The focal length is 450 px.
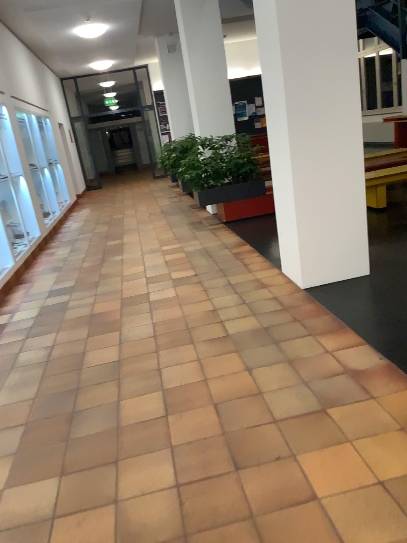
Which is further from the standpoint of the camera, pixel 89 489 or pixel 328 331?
pixel 328 331

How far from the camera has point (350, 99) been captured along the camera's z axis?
3.35 meters

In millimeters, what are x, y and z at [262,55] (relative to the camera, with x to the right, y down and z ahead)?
(434, -1512, 3232)

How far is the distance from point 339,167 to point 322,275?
871 millimetres

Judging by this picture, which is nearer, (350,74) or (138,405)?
(138,405)

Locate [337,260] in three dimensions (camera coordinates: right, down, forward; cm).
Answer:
(111, -4, 369)

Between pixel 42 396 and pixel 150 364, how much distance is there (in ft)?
2.18

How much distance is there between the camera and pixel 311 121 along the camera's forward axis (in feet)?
10.9

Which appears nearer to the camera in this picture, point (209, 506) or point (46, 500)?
point (209, 506)

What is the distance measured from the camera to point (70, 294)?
443 centimetres

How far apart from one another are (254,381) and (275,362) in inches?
8.8

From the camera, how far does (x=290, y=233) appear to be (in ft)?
11.8

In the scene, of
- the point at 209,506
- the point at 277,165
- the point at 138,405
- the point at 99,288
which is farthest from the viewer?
the point at 99,288

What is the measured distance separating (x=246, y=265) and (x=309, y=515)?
2974 millimetres

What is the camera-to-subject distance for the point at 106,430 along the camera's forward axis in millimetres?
2270

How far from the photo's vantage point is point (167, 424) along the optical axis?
7.33 feet

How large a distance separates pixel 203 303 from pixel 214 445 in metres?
1.74

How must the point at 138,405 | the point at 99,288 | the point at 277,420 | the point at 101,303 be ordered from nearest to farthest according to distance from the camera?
the point at 277,420, the point at 138,405, the point at 101,303, the point at 99,288

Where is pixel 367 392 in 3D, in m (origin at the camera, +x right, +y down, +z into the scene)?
(0.81, 0.63, 2.22)

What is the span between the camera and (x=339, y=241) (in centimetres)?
366

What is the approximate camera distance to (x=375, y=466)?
1765mm

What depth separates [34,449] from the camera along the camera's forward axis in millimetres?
2230

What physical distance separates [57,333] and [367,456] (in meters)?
2.54
